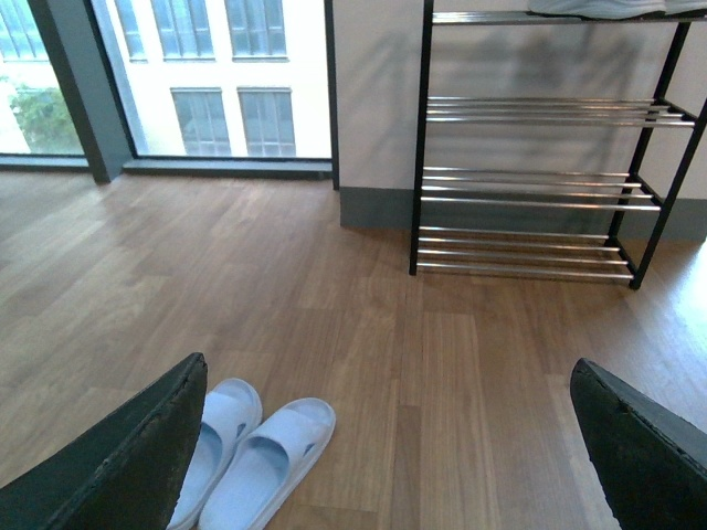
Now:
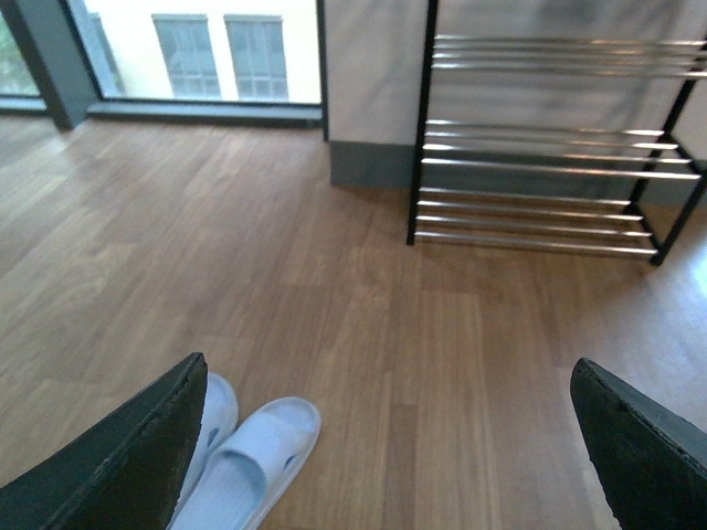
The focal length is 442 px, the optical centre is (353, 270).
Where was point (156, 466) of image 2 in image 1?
on the gripper
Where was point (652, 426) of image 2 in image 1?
on the gripper
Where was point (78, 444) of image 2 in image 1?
on the gripper
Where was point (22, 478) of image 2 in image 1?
on the gripper
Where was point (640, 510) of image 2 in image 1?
on the gripper
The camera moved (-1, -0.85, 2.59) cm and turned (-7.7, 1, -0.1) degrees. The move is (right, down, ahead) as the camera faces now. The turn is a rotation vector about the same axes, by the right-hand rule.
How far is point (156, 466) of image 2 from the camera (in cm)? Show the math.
Same point in image 1: it moves with the camera, so can't triangulate
Depth: about 7.6 cm
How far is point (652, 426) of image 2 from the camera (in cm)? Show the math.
Same point in image 1: it moves with the camera, so can't triangulate
Depth: about 7.4 cm
